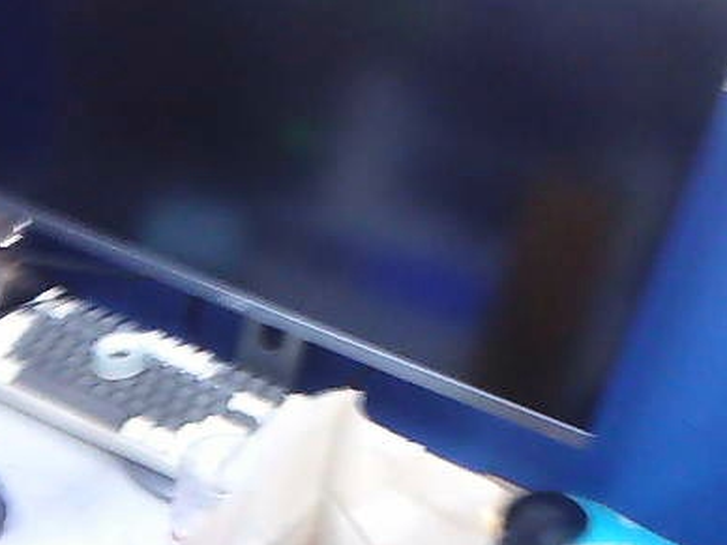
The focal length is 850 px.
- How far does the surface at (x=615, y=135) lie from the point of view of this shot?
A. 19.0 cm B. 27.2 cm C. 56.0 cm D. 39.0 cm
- C.
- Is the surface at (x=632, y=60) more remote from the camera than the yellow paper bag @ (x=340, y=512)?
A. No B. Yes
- B.
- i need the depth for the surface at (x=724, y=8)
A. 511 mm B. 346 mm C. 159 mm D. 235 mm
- A.
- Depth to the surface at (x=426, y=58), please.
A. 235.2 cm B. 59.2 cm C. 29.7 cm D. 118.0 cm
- B.
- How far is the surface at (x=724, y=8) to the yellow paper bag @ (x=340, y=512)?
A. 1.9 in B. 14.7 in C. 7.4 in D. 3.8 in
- B.
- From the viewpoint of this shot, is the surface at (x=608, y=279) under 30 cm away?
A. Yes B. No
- B.
